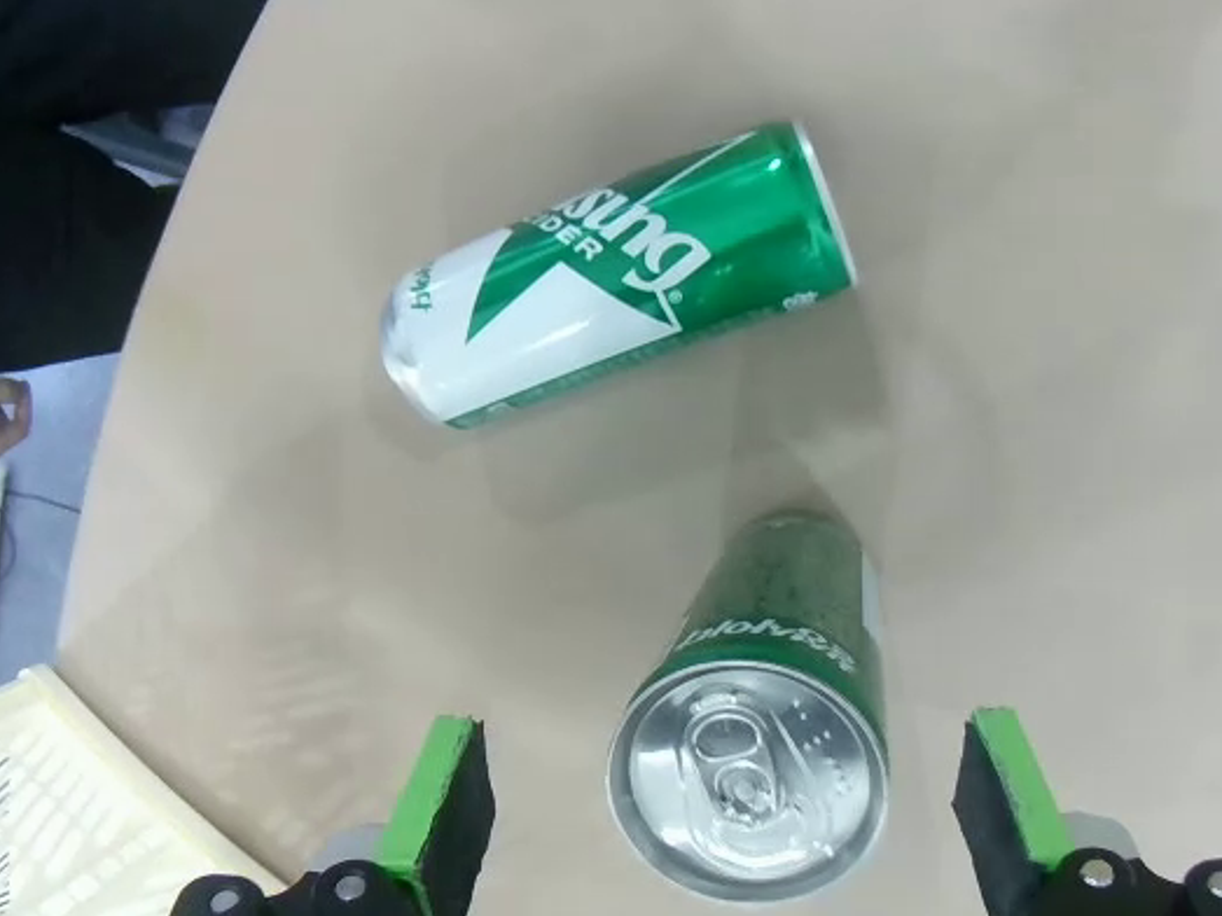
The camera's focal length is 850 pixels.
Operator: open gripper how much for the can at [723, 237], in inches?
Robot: Probably around 1.9 inches.
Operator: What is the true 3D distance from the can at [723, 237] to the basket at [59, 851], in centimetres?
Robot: I get 37.6 centimetres.
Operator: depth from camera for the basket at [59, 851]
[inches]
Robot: The depth is 11.4 inches.
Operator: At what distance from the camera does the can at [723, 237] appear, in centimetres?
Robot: I'd estimate 20.8 centimetres.
